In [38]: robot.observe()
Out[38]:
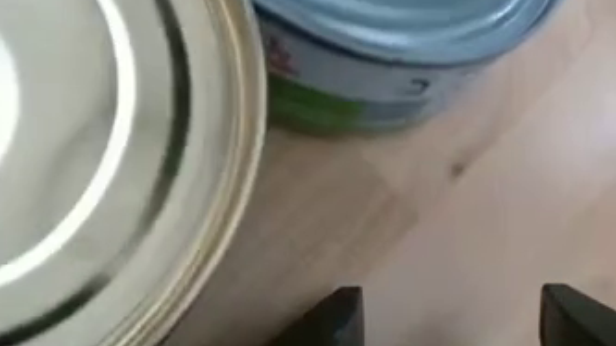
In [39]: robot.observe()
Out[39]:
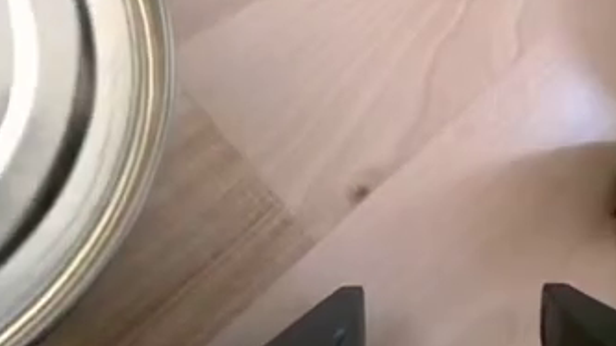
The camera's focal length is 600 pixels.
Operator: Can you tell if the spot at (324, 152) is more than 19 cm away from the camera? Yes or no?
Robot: no
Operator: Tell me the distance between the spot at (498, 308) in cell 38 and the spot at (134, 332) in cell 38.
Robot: 8.1 cm
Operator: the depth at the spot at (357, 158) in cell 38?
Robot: 12.4 cm
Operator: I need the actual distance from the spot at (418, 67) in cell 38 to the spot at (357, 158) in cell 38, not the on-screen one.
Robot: 3.4 cm
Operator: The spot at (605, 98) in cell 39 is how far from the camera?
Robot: 16.5 cm
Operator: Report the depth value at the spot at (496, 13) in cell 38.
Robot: 10.0 cm
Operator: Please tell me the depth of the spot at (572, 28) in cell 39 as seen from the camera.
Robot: 16.8 cm
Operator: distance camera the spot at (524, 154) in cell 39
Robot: 14.8 cm
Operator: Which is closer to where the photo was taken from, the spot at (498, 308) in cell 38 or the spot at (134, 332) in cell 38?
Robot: the spot at (134, 332) in cell 38
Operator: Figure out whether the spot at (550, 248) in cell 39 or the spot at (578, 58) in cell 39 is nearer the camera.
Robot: the spot at (550, 248) in cell 39
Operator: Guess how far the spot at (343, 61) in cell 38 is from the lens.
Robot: 9.5 cm
